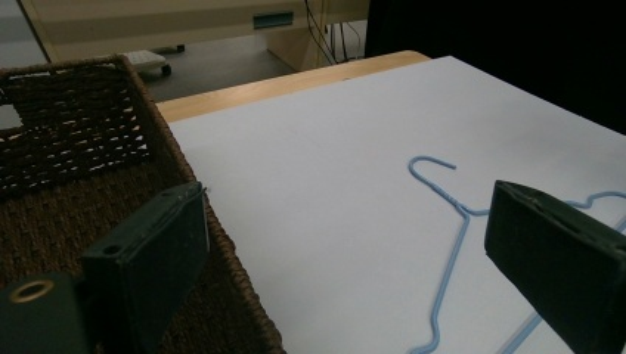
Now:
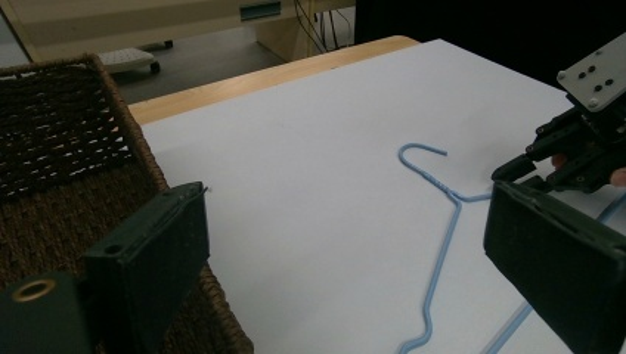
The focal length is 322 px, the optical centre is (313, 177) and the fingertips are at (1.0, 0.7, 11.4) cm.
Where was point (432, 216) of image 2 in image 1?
[441, 228]
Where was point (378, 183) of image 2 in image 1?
[388, 193]
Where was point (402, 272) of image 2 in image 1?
[411, 279]
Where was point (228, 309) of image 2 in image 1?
[258, 300]
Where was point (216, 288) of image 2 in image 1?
[247, 280]
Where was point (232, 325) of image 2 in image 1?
[263, 315]
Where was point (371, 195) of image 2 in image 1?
[381, 204]
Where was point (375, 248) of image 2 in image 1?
[385, 255]
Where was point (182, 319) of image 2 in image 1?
[196, 315]
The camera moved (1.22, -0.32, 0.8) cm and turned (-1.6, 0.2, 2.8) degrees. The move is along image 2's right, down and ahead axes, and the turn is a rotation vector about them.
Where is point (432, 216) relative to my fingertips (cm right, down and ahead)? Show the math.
Same point in image 1: (441, 228)
Lens distortion: small
Without the rotation = (441, 228) rotated by (1.6, -0.2, -2.8) degrees = (441, 213)
Shift in x = 441 - 432 = 9 px, too small to triangulate
Depth by eye: about 31.6 cm
Right of the camera = (x - centre x) * depth / focal length = (432 - 313) * 31.6 / 322 = 11.7 cm
Down from the camera = (y - centre y) * depth / focal length = (216 - 177) * 31.6 / 322 = 3.8 cm
Offset = (right, down, depth) - fingertips = (11.7, 3.8, 31.6) - (1.0, 0.7, 11.4) = (10.7, 3.1, 20.2) cm
Between the fingers? no
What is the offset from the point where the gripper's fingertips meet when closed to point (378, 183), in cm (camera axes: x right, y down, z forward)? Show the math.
Same point in image 1: (388, 193)
Lens distortion: small
Without the rotation = (388, 193) rotated by (1.6, -0.2, -2.8) degrees = (387, 180)
Shift in x = 387 - 378 = 9 px, too small to triangulate
Depth by eye: about 34.7 cm
Right of the camera = (x - centre x) * depth / focal length = (378 - 313) * 34.7 / 322 = 7.0 cm
Down from the camera = (y - centre y) * depth / focal length = (183 - 177) * 34.7 / 322 = 0.6 cm
Offset = (right, down, depth) - fingertips = (7.0, 0.6, 34.7) - (1.0, 0.7, 11.4) = (6.0, -0.1, 23.3) cm
Between the fingers? no
